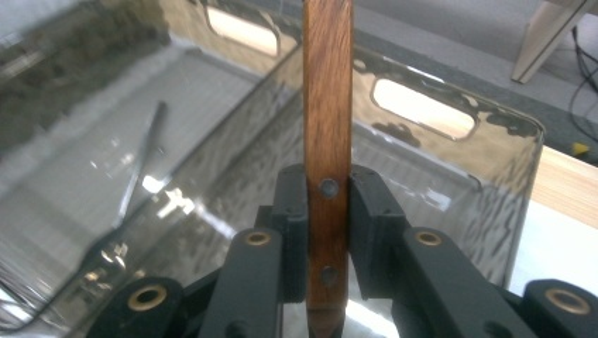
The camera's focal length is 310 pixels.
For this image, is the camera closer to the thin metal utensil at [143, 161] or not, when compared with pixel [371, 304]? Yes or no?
no
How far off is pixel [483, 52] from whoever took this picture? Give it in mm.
Around 1468 millimeters.
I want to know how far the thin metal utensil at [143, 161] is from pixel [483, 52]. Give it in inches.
~66.0 inches
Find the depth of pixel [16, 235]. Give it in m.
Somewhere near 0.222 meters.
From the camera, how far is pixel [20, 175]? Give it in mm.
Pixel [20, 175] sits about 250 millimeters away.
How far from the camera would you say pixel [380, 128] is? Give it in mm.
I'd say 288 millimeters.
